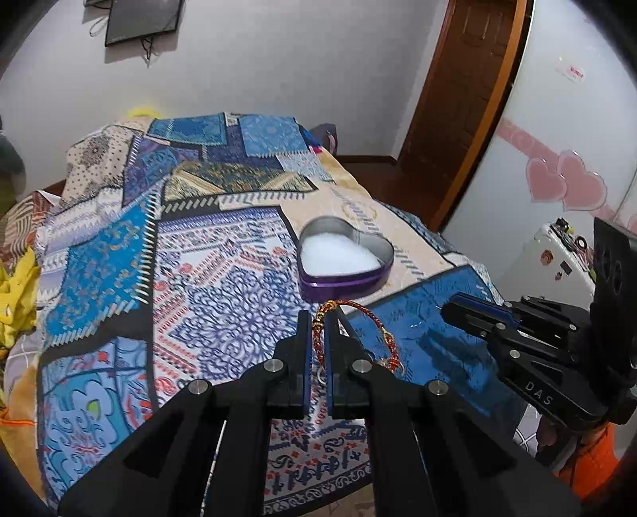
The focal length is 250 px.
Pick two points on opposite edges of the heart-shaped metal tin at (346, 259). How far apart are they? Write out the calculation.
Physical size: about 9.5 cm
Opposite edges: (297, 259), (393, 259)
Apparent size = 393 - 297 = 96 px
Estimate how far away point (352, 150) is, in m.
1.92
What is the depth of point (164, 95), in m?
0.91
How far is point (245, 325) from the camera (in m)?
0.20
